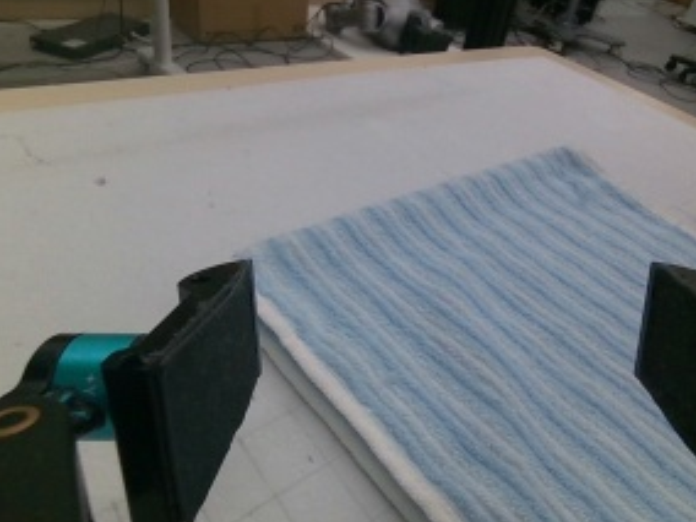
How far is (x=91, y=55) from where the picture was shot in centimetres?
199.0

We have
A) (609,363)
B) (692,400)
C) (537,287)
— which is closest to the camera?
(692,400)

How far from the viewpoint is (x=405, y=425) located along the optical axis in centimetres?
19.2

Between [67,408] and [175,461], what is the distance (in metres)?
0.014

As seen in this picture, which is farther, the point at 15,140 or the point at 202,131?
the point at 202,131

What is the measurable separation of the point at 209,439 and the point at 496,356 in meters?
0.169

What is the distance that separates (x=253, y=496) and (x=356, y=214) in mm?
163

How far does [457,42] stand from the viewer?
2523 mm

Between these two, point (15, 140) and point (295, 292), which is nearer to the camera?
point (295, 292)

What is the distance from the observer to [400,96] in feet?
1.444

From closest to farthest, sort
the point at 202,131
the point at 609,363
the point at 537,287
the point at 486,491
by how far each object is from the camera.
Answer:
the point at 486,491, the point at 609,363, the point at 537,287, the point at 202,131

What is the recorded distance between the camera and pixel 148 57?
195.2 cm

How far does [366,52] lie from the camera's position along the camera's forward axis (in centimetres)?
241.3

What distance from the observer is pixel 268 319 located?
0.732 feet

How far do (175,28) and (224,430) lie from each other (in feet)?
8.521

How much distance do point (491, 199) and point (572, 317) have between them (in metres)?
0.100

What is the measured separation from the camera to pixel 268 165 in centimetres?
32.3

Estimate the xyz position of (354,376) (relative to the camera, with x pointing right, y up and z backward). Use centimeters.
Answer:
(0.3, -4.5, -20.7)

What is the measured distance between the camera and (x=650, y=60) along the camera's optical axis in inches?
124.77

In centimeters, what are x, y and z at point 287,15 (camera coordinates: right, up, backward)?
(-26.2, 109.5, -241.7)

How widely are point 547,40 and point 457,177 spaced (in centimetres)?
327.4

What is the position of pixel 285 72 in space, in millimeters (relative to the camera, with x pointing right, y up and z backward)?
(-53, 163, -467)

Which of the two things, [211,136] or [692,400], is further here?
[211,136]
